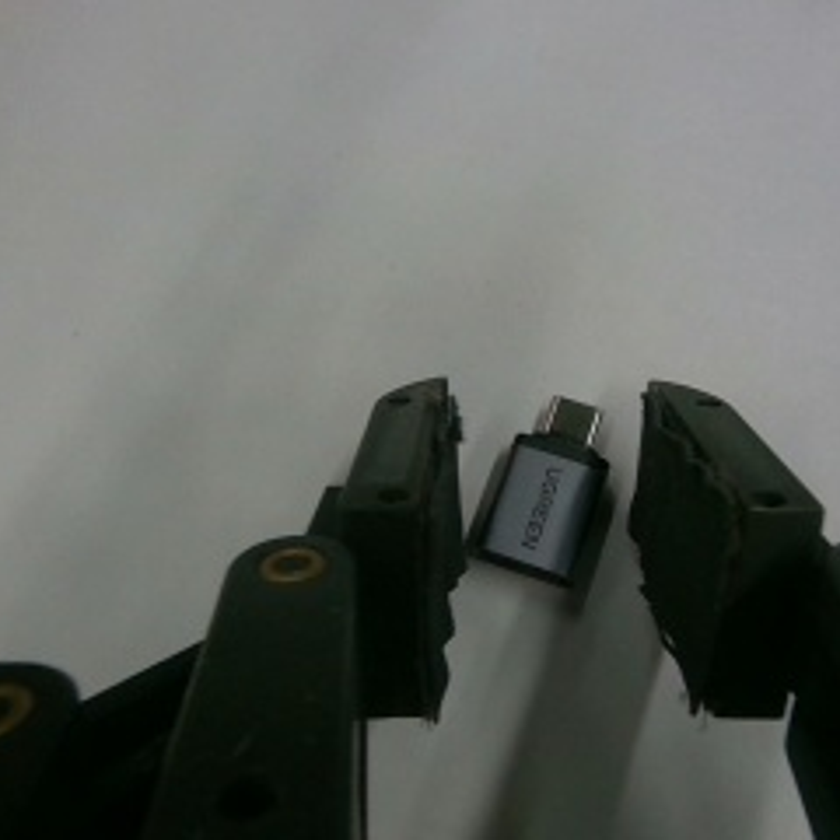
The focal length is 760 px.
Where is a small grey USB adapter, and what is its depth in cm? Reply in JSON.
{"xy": [533, 519], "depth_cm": 10.5}
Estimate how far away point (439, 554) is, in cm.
8.1
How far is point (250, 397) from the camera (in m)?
0.121
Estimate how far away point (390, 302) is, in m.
0.127
